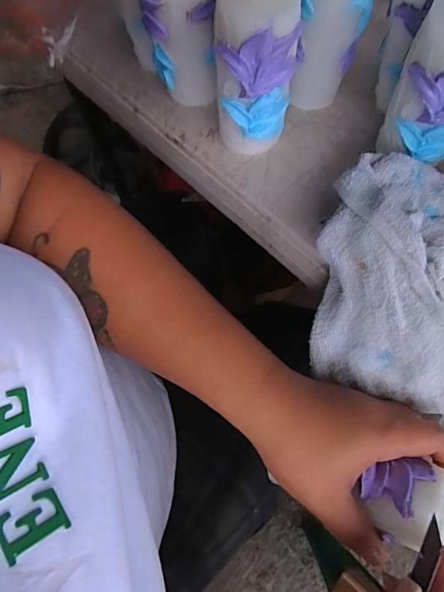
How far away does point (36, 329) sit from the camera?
18.6 centimetres

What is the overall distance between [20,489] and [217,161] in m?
0.248

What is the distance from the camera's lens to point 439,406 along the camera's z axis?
26.2 centimetres

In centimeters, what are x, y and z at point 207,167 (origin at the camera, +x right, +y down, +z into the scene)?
(-1.0, -10.0, 32.7)

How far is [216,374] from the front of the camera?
0.244 metres

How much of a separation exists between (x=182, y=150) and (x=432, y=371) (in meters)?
0.241

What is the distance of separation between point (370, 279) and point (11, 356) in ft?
0.598

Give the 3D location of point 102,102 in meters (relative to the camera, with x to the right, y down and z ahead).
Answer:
(-0.109, -0.179, 0.393)

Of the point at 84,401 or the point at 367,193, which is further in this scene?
the point at 367,193

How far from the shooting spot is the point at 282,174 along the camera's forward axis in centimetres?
31.0

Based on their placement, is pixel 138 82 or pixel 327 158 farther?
pixel 138 82

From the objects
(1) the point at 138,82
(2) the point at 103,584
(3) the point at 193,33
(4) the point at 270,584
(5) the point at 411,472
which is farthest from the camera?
(4) the point at 270,584

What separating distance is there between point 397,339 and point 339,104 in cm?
20.1

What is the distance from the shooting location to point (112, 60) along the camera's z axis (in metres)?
0.377

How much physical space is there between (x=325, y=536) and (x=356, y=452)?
2.444 ft

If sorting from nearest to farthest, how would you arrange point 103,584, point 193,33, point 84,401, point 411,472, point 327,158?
point 103,584
point 84,401
point 411,472
point 193,33
point 327,158

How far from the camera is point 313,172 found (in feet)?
1.011

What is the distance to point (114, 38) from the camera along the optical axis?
38.0 cm

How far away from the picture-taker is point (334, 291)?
266 millimetres

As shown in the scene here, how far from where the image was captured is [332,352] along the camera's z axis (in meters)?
0.279

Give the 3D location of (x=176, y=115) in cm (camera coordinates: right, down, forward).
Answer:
(-3.7, -14.7, 34.5)

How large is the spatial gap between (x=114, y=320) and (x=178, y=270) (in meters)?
0.050

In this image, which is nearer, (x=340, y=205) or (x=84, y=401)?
(x=84, y=401)
